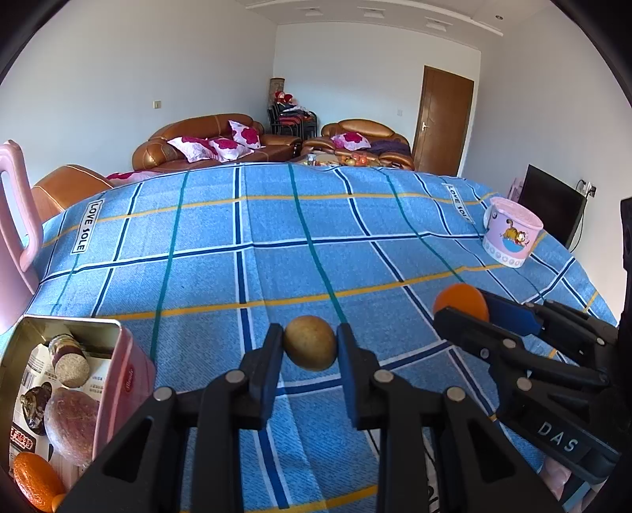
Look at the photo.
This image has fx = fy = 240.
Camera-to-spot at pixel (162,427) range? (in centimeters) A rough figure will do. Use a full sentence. The spot at pixel (162,427) appears at a camera distance of 5 centimetres.
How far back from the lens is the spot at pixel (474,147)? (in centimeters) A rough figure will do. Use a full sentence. The spot at pixel (474,147) sits 287 centimetres from the camera.
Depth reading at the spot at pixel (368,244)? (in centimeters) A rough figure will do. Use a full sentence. The range from the camera to the spot at pixel (368,244) is 28 centimetres.
